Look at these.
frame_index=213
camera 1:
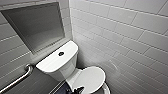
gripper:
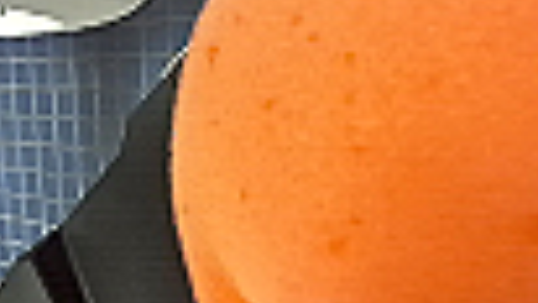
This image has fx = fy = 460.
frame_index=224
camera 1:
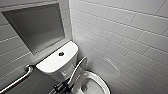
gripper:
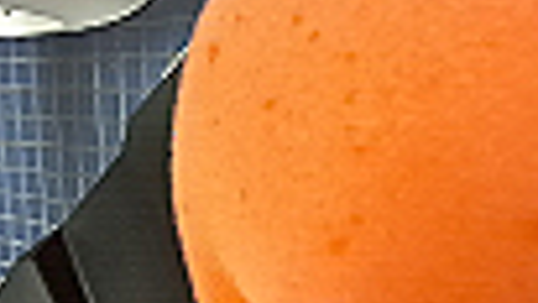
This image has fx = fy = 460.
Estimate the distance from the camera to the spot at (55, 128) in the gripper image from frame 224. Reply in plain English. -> The spot at (55, 128) in the gripper image from frame 224 has a depth from the camera of 0.849 m.
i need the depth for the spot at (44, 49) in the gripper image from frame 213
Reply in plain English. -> The image puts the spot at (44, 49) in the gripper image from frame 213 at a depth of 0.832 m.
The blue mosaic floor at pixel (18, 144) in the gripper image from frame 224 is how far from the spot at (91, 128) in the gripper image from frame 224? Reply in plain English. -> As the crow flies, the spot at (91, 128) in the gripper image from frame 224 to the blue mosaic floor at pixel (18, 144) in the gripper image from frame 224 is 0.210 m.
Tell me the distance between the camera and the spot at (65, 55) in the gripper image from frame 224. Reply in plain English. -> The camera sees the spot at (65, 55) in the gripper image from frame 224 at a depth of 0.810 m.
